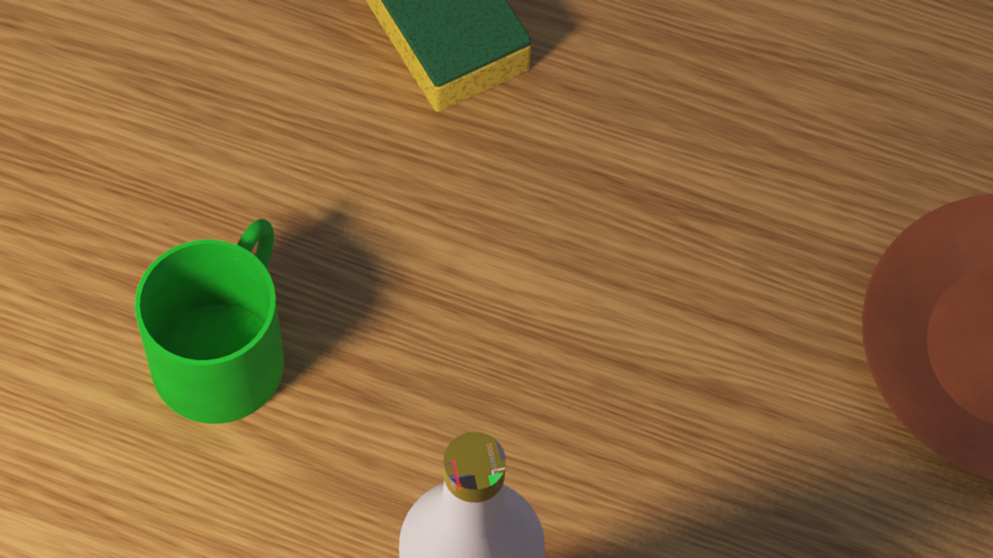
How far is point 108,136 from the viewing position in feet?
5.261

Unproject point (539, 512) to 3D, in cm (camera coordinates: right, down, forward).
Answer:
(2.6, 14.1, 149.2)

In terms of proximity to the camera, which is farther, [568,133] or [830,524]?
[568,133]

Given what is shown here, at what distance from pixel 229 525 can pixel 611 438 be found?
23.9cm

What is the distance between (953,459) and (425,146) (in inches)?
15.50

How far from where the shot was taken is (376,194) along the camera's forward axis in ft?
5.209

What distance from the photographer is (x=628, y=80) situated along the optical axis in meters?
1.630

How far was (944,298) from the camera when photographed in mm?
1557

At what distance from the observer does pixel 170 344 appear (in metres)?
1.533

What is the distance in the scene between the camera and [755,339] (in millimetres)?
1546

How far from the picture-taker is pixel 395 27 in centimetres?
161.2

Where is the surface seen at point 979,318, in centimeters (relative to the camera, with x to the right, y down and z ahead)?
(30.4, 2.5, 155.2)

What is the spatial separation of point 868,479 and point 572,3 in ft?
1.263

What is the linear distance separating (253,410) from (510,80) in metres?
0.288

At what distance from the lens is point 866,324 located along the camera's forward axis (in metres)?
1.530

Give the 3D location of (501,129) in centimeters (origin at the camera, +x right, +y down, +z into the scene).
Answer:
(0.3, -9.8, 161.1)

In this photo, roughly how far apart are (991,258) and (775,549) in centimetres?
24.4

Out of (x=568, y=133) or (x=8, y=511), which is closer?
(x=8, y=511)

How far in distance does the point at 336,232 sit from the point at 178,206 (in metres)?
0.103

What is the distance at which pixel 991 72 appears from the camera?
1638 millimetres
